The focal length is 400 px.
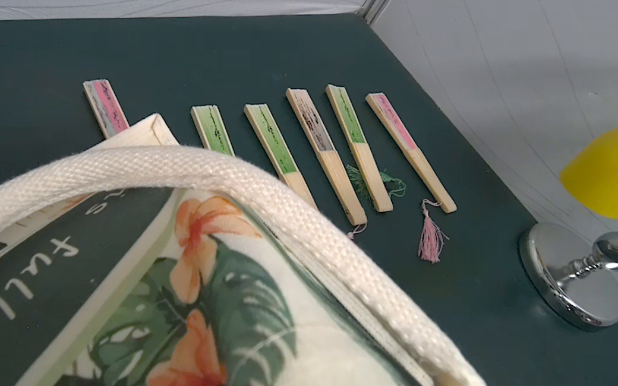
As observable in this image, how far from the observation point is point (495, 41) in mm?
726

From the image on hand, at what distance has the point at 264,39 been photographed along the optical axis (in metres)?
0.641

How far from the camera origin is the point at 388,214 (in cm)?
55.6

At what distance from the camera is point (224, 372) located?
0.084m

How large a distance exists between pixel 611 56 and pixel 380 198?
1.230 feet

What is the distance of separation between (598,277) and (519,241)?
109 mm

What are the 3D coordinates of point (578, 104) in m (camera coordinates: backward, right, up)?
(-0.670, 0.388, 0.123)

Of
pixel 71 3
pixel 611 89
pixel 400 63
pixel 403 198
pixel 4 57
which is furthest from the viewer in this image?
pixel 400 63

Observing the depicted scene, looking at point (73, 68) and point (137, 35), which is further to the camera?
point (137, 35)

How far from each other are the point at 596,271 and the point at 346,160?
38.9cm

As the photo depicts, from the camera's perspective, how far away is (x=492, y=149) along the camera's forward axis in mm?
765

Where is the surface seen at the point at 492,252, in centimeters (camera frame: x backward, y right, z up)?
(-62.0, 24.9, -7.7)

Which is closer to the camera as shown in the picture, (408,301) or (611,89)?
(408,301)

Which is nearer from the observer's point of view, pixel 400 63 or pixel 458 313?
pixel 458 313

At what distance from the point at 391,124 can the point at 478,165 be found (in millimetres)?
169

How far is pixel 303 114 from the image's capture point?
1.875ft

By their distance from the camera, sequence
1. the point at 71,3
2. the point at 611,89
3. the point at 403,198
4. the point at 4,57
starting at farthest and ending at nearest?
the point at 611,89, the point at 403,198, the point at 71,3, the point at 4,57

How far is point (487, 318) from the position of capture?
1.779ft

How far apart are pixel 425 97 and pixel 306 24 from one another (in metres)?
0.248

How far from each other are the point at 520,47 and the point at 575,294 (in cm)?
35.7

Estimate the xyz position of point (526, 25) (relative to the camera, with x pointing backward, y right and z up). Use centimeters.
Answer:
(-69.0, 32.9, 24.6)

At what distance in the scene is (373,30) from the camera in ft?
2.710

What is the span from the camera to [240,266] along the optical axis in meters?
0.101
